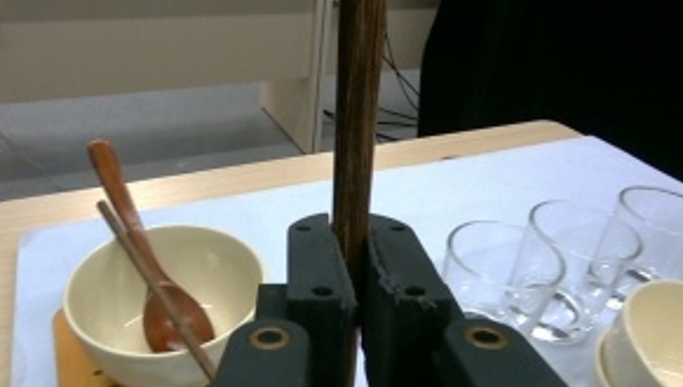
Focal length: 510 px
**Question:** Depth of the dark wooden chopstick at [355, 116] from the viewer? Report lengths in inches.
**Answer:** 3.5in

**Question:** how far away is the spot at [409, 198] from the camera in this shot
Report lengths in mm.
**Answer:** 552mm

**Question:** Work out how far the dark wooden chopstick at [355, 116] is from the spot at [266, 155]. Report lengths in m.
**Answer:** 1.994m

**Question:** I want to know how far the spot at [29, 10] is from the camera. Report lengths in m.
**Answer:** 1.376m

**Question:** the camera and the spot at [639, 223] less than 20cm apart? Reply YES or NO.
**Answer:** NO

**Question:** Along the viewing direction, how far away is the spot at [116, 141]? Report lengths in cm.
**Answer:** 203.9cm

